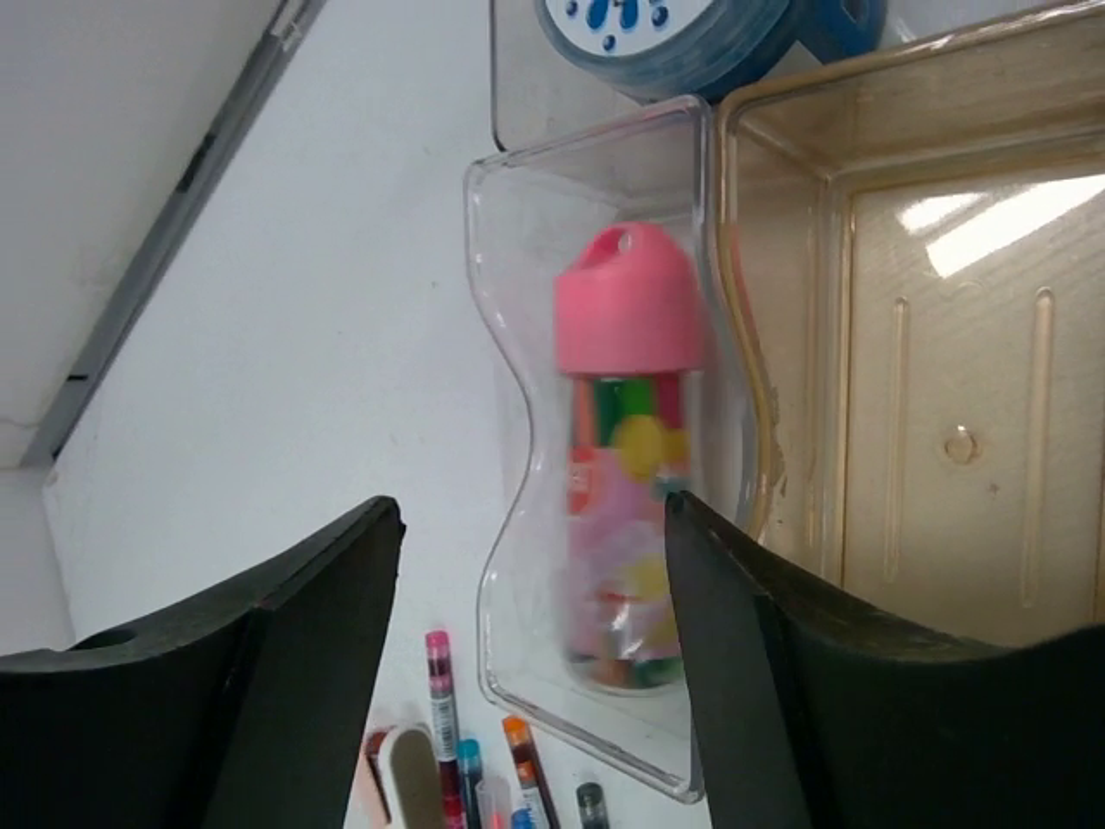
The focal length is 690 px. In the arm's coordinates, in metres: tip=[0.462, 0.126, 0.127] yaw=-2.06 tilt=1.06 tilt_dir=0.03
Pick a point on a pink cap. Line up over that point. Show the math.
Pink cap: pixel (627, 297)
Going straight down, the gripper lands at: (662, 485)
Gap right in the picture ≈ -0.007 m
Gap up in the picture ≈ 0.052 m
Picture right, in the arm's axes = (cos(yaw), sin(yaw)) = (cos(-2.06), sin(-2.06)) = (-0.470, -0.883)
Picture up, in the arm's axes = (-sin(yaw), cos(yaw)) = (0.883, -0.470)
Move = gap right × picture right + gap up × picture up = -0.007 × (-0.470, -0.883) + 0.052 × (0.883, -0.470) = (0.049, -0.018) m
Target = tip + move = (0.462, 0.126) + (0.049, -0.018) = (0.511, 0.108) m
Length of the move = √(0.049² + (-0.018)²) = 0.052 m
Lined up already (within 0.02 m)? 0.052 ≥ 0.02, so no
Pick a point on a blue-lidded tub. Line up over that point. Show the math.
Blue-lidded tub: pixel (658, 50)
Going straight down, the gripper lands at: (662, 485)
Gap right in the picture ≈ 0.024 m
Gap up in the picture ≈ 0.098 m
Picture right, in the arm's axes = (cos(yaw), sin(yaw)) = (cos(-2.06), sin(-2.06)) = (-0.470, -0.883)
Picture up, in the arm's axes = (-sin(yaw), cos(yaw)) = (0.883, -0.470)
Move = gap right × picture right + gap up × picture up = 0.024 × (-0.470, -0.883) + 0.098 × (0.883, -0.470) = (0.075, -0.067) m
Target = tip + move = (0.462, 0.126) + (0.075, -0.067) = (0.537, 0.059) m
Length of the move = √(0.075² + (-0.067)²) = 0.101 m
Lined up already (within 0.02 m)? 0.101 ≥ 0.02, so no
